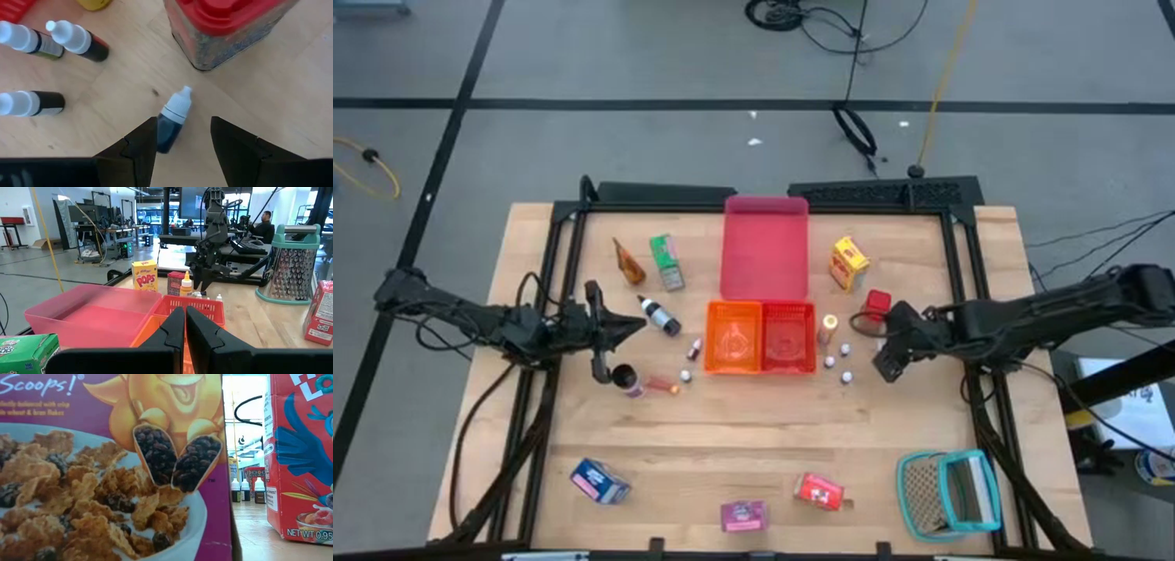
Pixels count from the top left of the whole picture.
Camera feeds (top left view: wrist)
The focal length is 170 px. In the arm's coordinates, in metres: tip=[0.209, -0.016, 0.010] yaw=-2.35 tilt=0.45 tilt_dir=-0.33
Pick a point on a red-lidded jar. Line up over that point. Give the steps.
Red-lidded jar: at (229, 31)
Where the gripper would land: (185, 121)
Offset right in the picture ~ 0.020 m
Offset up in the picture ~ 0.038 m
Picture right, in the arm's axes = (cos(yaw), sin(yaw)) = (cos(-2.35), sin(-2.35)) = (-0.703, -0.711)
Picture up, in the arm's axes = (-sin(yaw), cos(yaw)) = (0.711, -0.703)
Move = offset right * picture right + offset up * picture up = 0.020 * (-0.703, -0.711) + 0.038 * (0.711, -0.703) = (0.013, -0.041) m
Goal = tip + move = (0.209, -0.016) + (0.013, -0.041) = (0.222, -0.057) m
Length of the move = sqrt(0.013**2 + (-0.041)**2) = 0.043 m
Lined up already (within 0.02 m)? 0.043 >= 0.02, so no
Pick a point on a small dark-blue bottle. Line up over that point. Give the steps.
Small dark-blue bottle: at (171, 123)
Where the gripper would land: (185, 121)
Offset right in the picture ~ -0.009 m
Offset up in the picture ~ -0.001 m
Picture right, in the arm's axes = (cos(yaw), sin(yaw)) = (cos(-2.35), sin(-2.35)) = (-0.703, -0.711)
Picture up, in the arm's axes = (-sin(yaw), cos(yaw)) = (0.711, -0.703)
Move = offset right * picture right + offset up * picture up = -0.009 * (-0.703, -0.711) + (-0.001) * (0.711, -0.703) = (0.006, 0.007) m
Goal = tip + move = (0.209, -0.016) + (0.006, 0.007) = (0.215, -0.009) m
Length of the move = sqrt(0.006**2 + 0.007**2) = 0.009 m
Lined up already (within 0.02 m)? 0.009 < 0.02, so yes
